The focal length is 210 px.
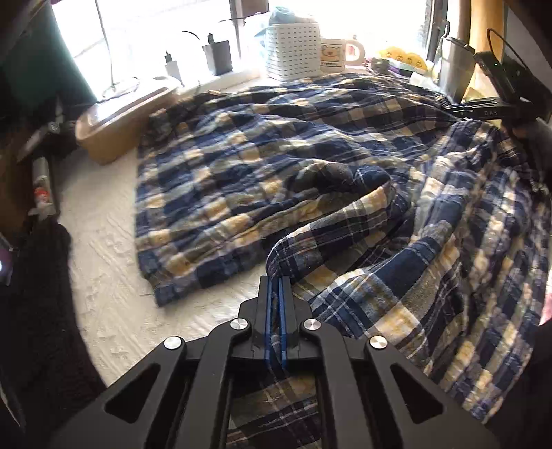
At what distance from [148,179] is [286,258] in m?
0.157

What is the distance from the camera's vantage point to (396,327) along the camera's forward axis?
83 mm

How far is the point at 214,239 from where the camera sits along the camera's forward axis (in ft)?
0.460

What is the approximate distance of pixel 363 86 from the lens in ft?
0.754

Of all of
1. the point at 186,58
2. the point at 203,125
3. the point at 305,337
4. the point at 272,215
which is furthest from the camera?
the point at 186,58

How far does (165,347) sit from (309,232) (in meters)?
0.098

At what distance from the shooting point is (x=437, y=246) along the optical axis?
0.313 ft

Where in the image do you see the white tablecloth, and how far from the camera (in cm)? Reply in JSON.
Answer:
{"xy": [104, 249], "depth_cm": 14.8}

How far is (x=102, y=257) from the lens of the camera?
143 millimetres

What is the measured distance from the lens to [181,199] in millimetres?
163

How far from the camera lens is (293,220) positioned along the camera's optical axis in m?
0.148

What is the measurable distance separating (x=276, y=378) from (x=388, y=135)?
247mm

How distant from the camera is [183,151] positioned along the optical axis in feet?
0.642

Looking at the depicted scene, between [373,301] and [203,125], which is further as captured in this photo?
[203,125]

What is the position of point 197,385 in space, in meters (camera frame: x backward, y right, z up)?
(-0.045, -0.022, -0.045)

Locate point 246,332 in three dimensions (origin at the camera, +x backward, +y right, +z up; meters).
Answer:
(-0.074, -0.010, -0.040)

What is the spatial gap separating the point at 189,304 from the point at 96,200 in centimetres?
18.4

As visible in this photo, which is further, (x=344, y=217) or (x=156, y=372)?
(x=344, y=217)
